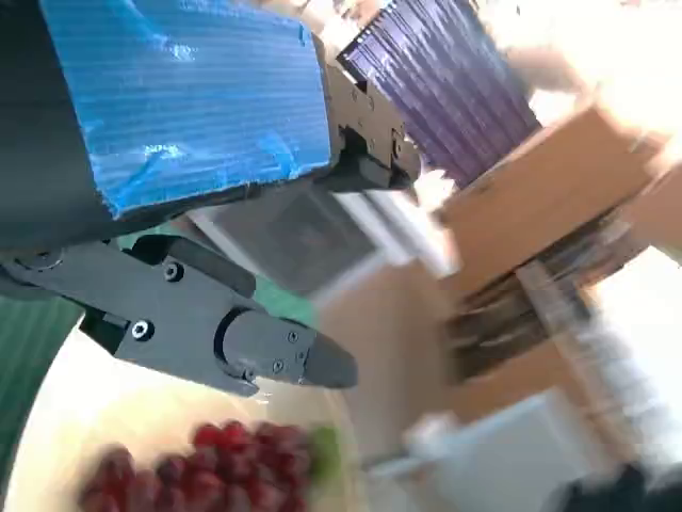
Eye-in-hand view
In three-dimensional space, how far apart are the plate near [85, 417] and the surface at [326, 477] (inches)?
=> ~7.5 in
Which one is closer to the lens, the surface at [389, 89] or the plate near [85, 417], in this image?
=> The plate near [85, 417] is closer to the camera.
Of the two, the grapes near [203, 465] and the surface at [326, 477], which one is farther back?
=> Looks like the surface at [326, 477].
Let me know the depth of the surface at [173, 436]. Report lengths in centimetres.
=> It's roughly 28.0 cm from the lens.
